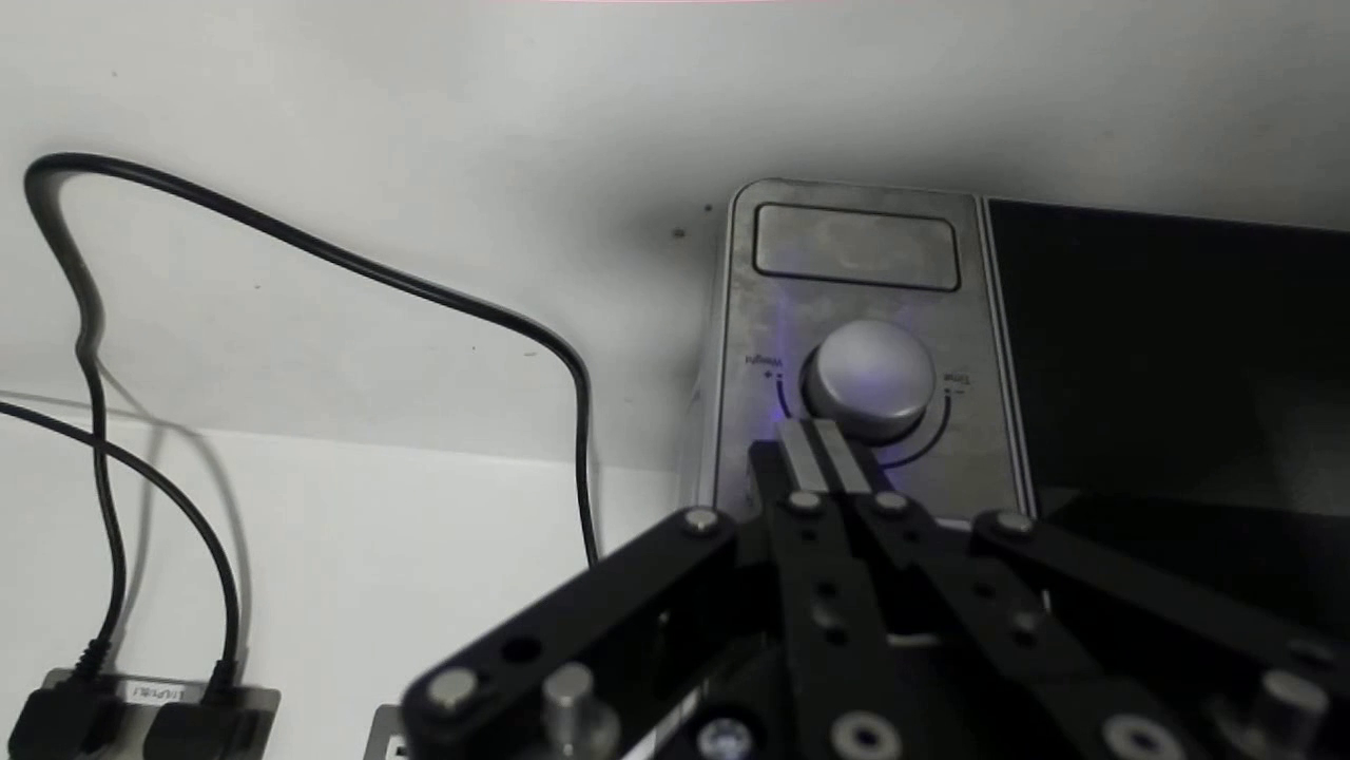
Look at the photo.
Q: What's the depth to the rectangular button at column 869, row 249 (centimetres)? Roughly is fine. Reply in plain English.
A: In camera coordinates, the rectangular button at column 869, row 249 has a depth of 21 centimetres.
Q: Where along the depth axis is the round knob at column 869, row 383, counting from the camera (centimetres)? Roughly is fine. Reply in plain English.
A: From the lens, the round knob at column 869, row 383 is about 18 centimetres away.
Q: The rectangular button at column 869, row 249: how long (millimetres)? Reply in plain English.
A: Judging from the image, the rectangular button at column 869, row 249 is about 59 millimetres long.
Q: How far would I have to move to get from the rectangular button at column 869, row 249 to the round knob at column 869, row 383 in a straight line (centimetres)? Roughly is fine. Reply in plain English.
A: The rectangular button at column 869, row 249 and the round knob at column 869, row 383 sit about 5 centimetres from each other.
